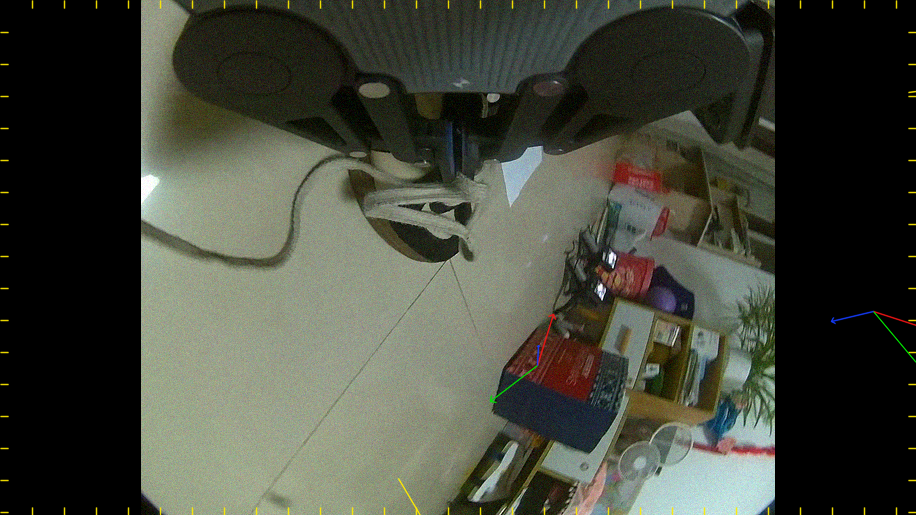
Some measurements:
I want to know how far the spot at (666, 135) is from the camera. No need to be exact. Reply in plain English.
The photo places the spot at (666, 135) at a depth of 189 centimeters.
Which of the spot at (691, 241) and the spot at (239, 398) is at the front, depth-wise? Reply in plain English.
Between the spot at (691, 241) and the spot at (239, 398), the one that comes first in depth is the spot at (239, 398).
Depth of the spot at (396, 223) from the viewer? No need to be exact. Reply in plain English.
The range from the camera to the spot at (396, 223) is 20 centimeters.
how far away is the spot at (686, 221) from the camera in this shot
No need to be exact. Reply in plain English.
The spot at (686, 221) is at a depth of 154 centimeters.
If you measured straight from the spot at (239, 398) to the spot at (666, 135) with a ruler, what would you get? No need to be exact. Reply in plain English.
The straight-line distance between the spot at (239, 398) and the spot at (666, 135) is 275 centimeters.
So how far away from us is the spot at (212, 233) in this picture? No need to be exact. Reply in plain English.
Measured from the camera, the spot at (212, 233) is 12 centimeters away.
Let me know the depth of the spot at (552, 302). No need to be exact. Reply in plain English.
The z-distance from the camera to the spot at (552, 302) is 90 centimeters.
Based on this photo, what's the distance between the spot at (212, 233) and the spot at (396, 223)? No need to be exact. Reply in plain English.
The actual distance between the spot at (212, 233) and the spot at (396, 223) is close to 13 centimeters.
